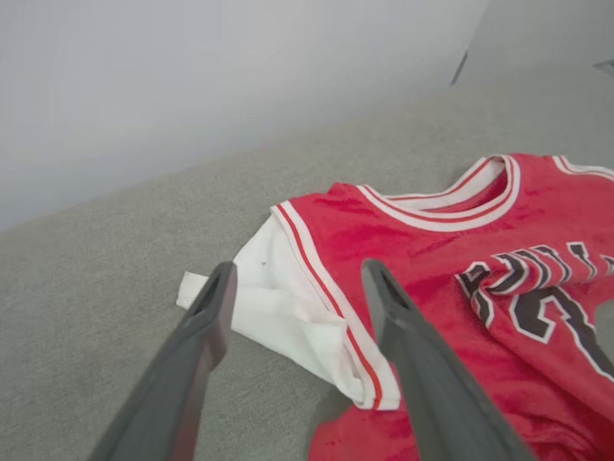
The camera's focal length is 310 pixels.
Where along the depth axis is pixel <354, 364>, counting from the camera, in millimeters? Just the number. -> 205
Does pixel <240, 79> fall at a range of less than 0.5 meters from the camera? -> Yes
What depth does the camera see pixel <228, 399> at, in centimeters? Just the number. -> 21.2
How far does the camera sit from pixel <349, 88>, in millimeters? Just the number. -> 470
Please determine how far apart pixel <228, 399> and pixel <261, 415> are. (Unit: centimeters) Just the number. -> 2.5
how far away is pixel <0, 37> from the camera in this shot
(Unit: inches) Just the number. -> 9.7
